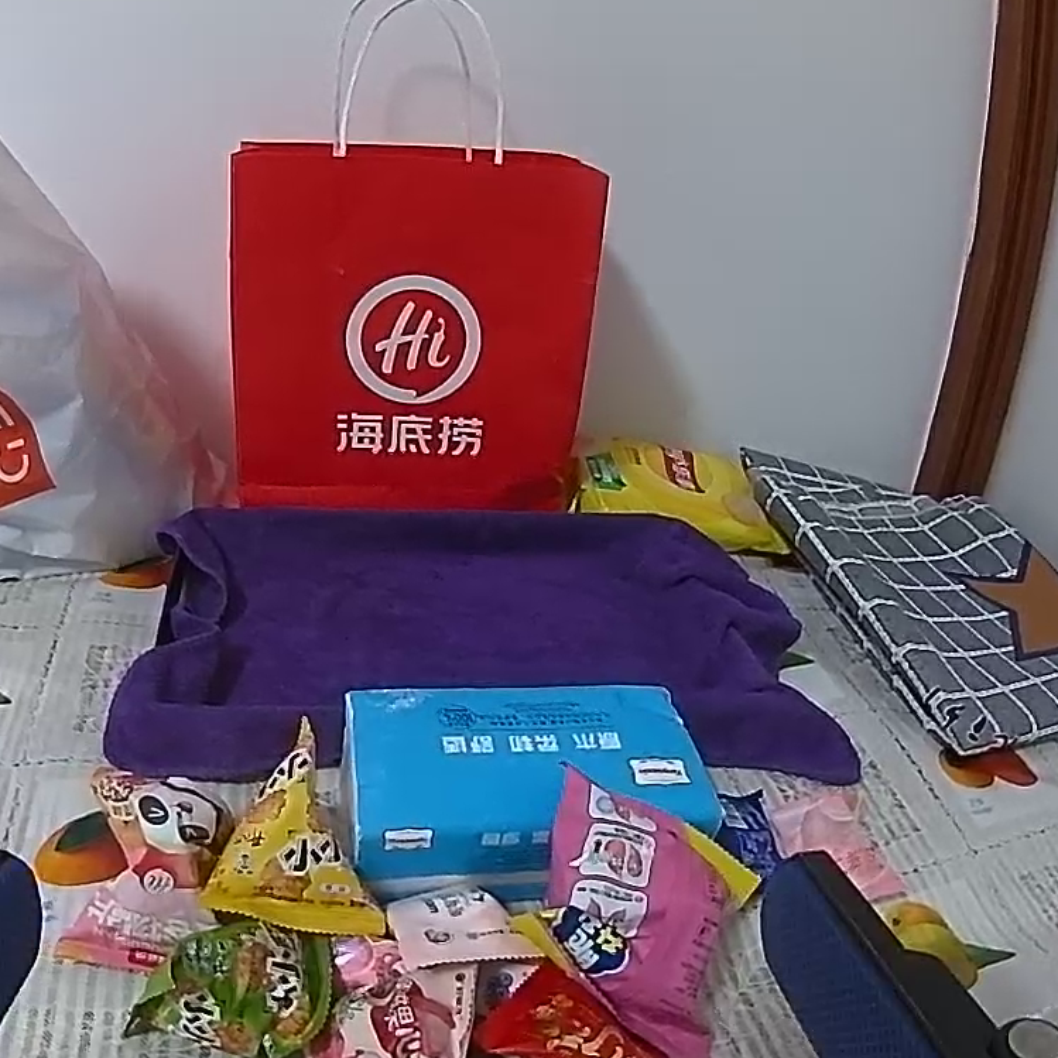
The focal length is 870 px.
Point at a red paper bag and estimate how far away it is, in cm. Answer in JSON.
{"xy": [414, 294], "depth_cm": 51.0}
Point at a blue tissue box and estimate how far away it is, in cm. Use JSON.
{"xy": [454, 779], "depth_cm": 34.6}
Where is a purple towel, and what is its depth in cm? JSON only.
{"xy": [295, 606], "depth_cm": 54.2}
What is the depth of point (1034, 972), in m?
0.315
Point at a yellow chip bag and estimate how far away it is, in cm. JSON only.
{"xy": [280, 868], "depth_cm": 31.3}
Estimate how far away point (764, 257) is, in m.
0.649
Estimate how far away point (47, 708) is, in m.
0.447
